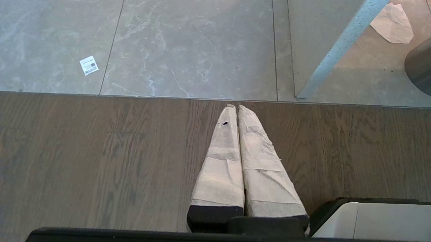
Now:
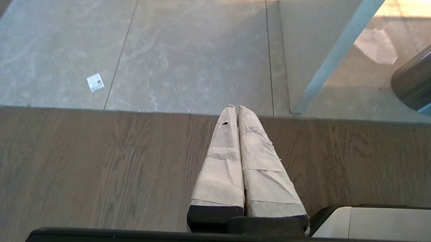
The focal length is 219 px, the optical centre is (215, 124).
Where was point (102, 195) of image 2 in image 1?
[101, 183]
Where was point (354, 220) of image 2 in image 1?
[360, 217]
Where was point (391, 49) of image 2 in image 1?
[406, 27]
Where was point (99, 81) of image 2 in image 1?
[93, 64]
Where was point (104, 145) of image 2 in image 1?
[101, 132]
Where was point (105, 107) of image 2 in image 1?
[100, 92]
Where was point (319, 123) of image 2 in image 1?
[325, 109]
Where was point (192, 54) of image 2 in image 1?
[191, 34]
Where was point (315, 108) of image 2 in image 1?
[322, 92]
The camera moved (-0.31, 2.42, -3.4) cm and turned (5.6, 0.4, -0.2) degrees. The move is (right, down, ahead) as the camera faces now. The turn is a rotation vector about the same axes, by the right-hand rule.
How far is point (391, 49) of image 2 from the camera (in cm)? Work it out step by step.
In image 1: (406, 27)
Lens distortion: small
With the camera's turn undone = (406, 27) rotated by (-5.6, -0.4, 0.2) degrees = (397, 53)
Shift in x = 397 - 391 = 6 px, too small to triangulate
Estimated depth ~ 92.8 cm
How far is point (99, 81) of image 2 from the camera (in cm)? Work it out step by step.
In image 1: (93, 64)
Lens distortion: small
With the camera's turn undone = (93, 64) rotated by (-5.6, -0.4, 0.2) degrees = (94, 86)
Shift in x = 94 - 99 = -5 px, too small to triangulate
Estimated depth ~ 87.5 cm
